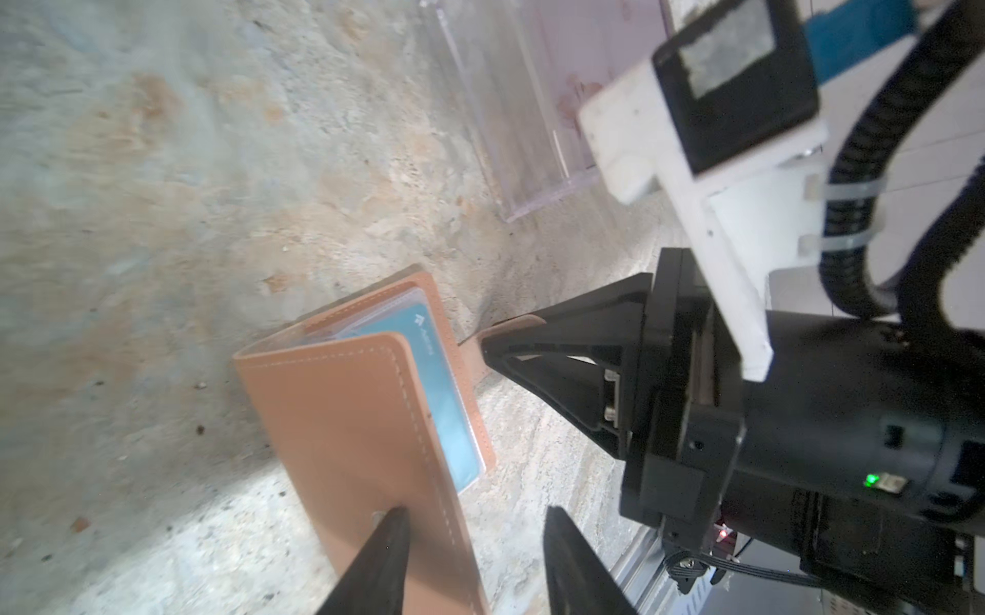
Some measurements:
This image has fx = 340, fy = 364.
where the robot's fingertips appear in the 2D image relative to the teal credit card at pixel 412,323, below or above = below
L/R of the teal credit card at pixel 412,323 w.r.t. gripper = left
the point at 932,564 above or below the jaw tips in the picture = below
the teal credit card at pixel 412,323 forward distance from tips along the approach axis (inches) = 2.9
